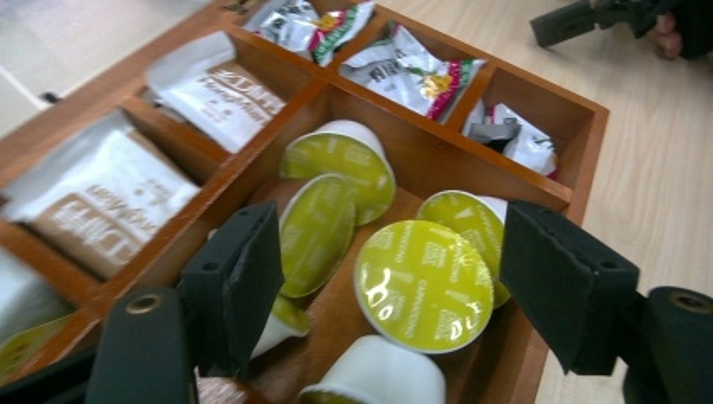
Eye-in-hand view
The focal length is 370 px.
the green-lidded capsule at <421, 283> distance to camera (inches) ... 5
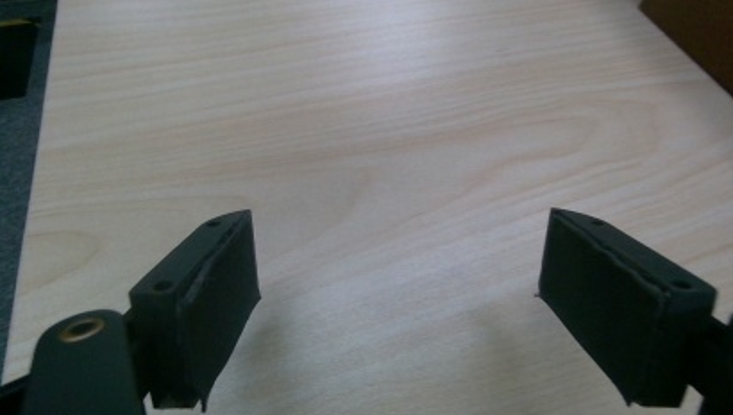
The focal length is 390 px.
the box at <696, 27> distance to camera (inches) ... 7
